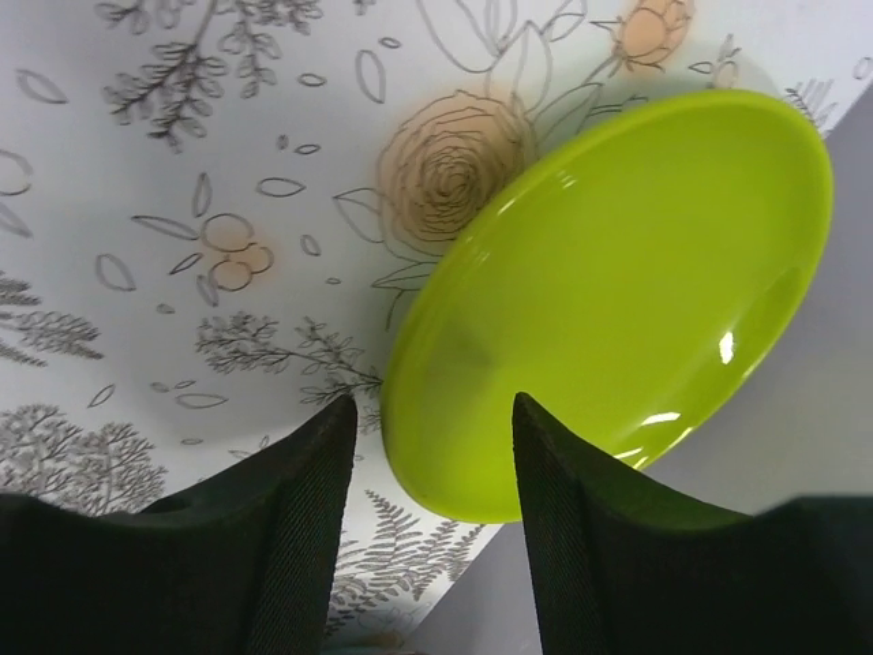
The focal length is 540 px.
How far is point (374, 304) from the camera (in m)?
0.13
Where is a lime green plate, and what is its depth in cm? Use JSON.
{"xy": [632, 276], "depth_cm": 15.8}
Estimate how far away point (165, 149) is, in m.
0.09
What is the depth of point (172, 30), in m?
0.09
